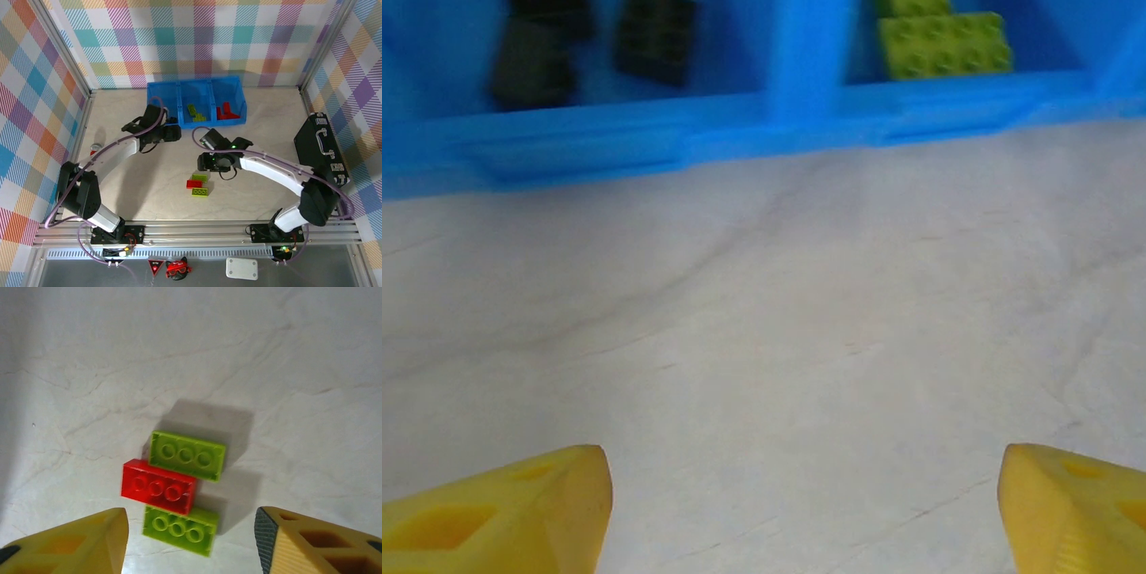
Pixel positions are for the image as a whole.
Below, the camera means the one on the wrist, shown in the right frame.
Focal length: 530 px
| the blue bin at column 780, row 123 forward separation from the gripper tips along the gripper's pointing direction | 12.8 cm |
